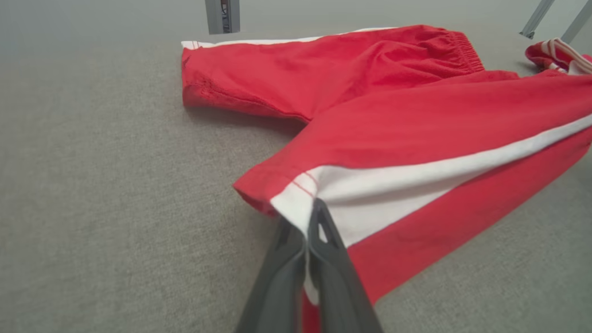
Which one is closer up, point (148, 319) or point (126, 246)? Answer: point (148, 319)
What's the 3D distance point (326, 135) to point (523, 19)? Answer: around 119.1 centimetres
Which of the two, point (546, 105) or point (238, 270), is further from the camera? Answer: point (546, 105)
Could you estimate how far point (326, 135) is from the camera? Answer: around 13.5 centimetres
